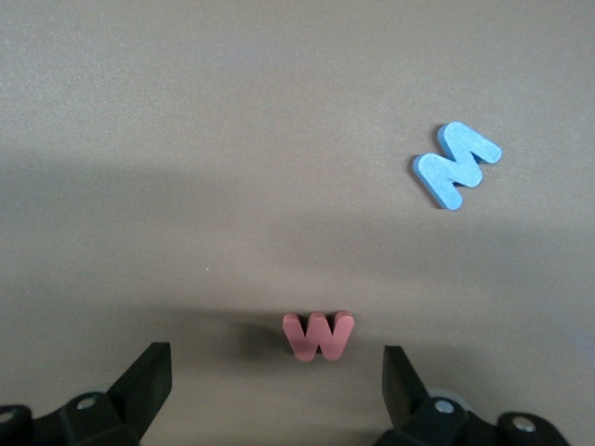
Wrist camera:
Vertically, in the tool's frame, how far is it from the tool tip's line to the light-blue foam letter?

Roughly 0.099 m up.

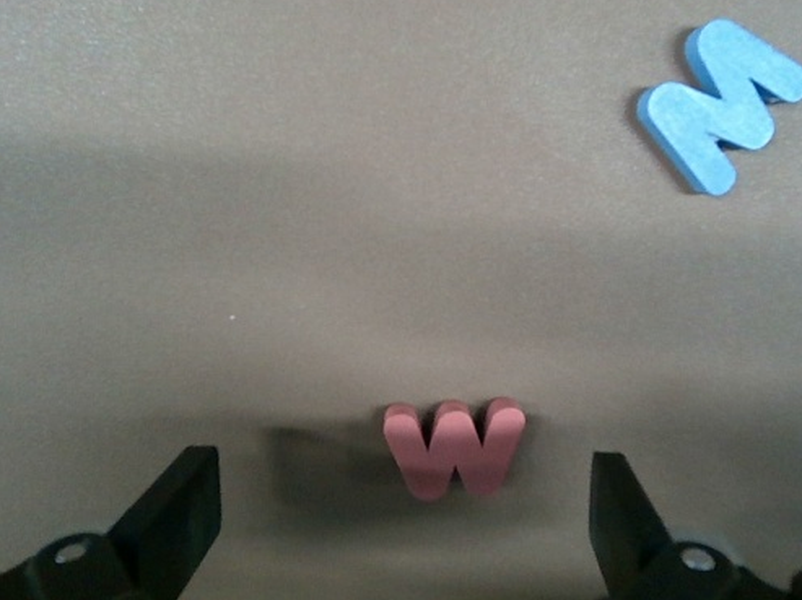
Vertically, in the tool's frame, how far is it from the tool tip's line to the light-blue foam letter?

Roughly 0.105 m up.

